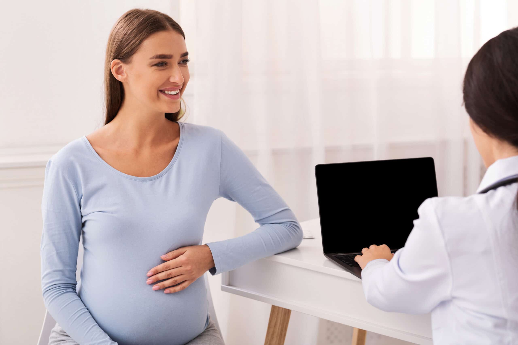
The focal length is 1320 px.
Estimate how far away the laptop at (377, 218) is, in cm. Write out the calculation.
Edge pixels: (317, 195), (437, 195)
Actual size: about 28.8 cm
Size in the image = 437 - 317 = 120 px
Distance from the camera = focal length * actual size / size in the image = 1320 * 28.8 / 120 = 316.8 cm
